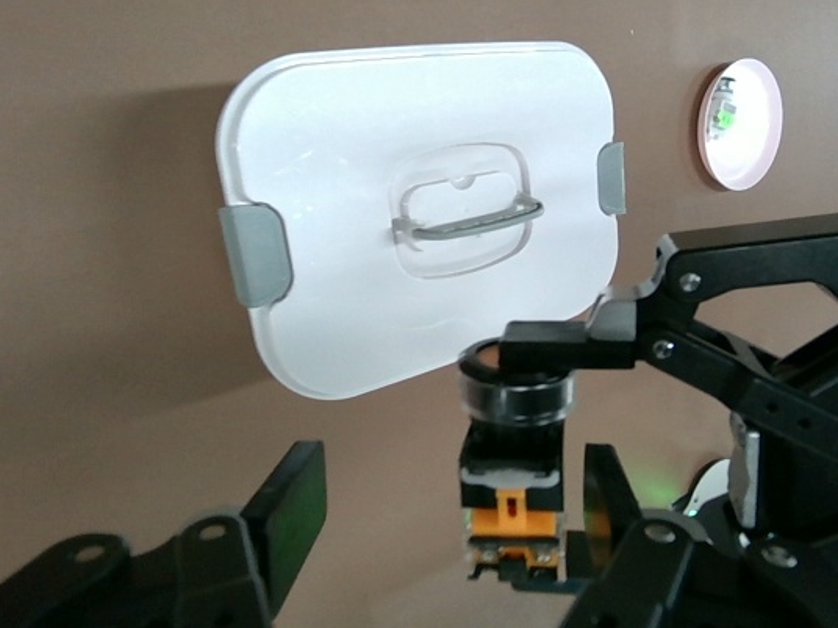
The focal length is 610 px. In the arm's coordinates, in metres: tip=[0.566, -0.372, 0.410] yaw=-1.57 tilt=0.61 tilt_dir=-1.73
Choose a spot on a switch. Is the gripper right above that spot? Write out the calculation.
Switch: at (515, 502)
Where the gripper would land: (235, 299)
Gap right in the picture ≈ 0.025 m
Gap up in the picture ≈ -0.017 m
Picture right, in the arm's axes = (cos(yaw), sin(yaw)) = (cos(-1.57), sin(-1.57)) = (0.001, -1.000)
Picture up, in the arm's axes = (-sin(yaw), cos(yaw)) = (1.000, 0.001)
Move = gap right × picture right + gap up × picture up = 0.025 × (0.001, -1.000) + (-0.017) × (1.000, 0.001) = (-0.017, -0.025) m
New position = tip + move = (0.566, -0.372) + (-0.017, -0.025) = (0.549, -0.397) m
Distance to move = √((-0.017)² + (-0.025)²) = 0.030 m
Lined up (within 0.02 m)? 0.030 ≥ 0.02, so no
